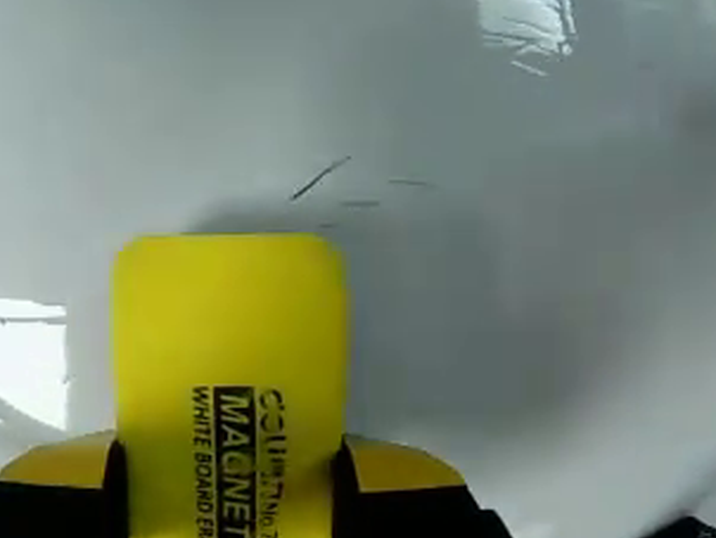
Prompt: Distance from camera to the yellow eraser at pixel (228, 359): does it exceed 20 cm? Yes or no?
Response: No

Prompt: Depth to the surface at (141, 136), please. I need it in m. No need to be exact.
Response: It's about 0.13 m away.

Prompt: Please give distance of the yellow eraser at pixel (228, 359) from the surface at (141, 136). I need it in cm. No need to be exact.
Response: Straight line: 8 cm.

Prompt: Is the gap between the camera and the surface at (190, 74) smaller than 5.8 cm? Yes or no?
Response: No

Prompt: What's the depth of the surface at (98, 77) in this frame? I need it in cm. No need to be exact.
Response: About 13 cm.

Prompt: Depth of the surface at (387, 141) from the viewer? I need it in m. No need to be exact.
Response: Looks like 0.15 m.

